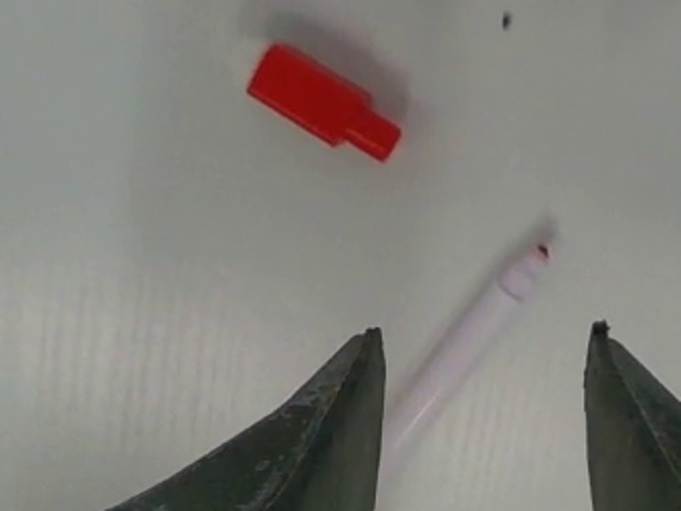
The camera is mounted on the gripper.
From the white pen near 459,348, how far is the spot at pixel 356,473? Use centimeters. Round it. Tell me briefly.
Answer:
The white pen near 459,348 and the spot at pixel 356,473 are 10cm apart.
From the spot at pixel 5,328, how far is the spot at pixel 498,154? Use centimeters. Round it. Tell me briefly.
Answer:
The spot at pixel 5,328 and the spot at pixel 498,154 are 13cm apart.
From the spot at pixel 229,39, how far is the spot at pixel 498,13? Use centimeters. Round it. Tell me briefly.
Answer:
The spot at pixel 229,39 and the spot at pixel 498,13 are 6cm apart.
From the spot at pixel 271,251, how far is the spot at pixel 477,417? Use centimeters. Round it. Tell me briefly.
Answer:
The spot at pixel 271,251 and the spot at pixel 477,417 are 6cm apart.
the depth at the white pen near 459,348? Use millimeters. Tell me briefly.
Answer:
The white pen near 459,348 is at a depth of 211mm.
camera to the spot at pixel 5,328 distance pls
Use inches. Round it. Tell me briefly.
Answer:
Seen from the camera, the spot at pixel 5,328 lies at a depth of 9in.
